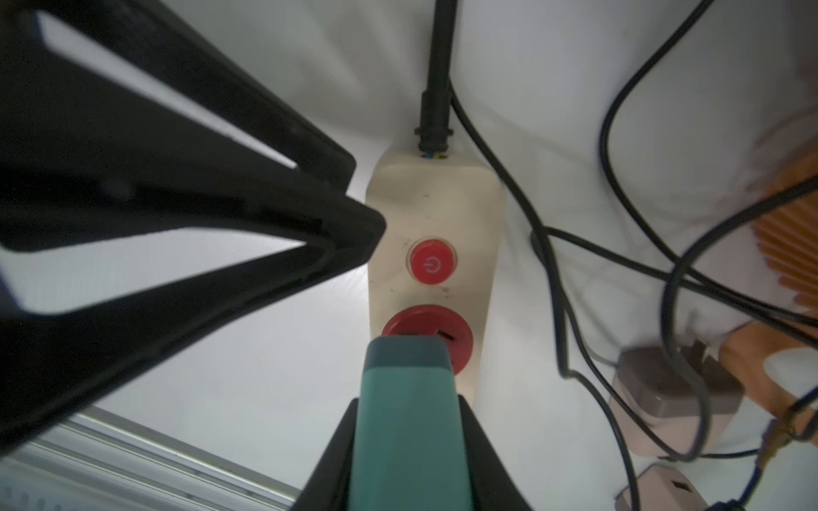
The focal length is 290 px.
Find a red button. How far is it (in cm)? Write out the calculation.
Pixel: (433, 259)
Endpoints: (415, 244), (448, 277)
Span in pixels = sqrt((448 - 415)^2 + (277 - 244)^2) = 47 px
True span: about 1.5 cm
Distance = focal length * true span / span in pixels = 290 * 1.5 / 47 = 9.3 cm
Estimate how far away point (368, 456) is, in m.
0.061
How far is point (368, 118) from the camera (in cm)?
10.4
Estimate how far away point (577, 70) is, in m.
0.097
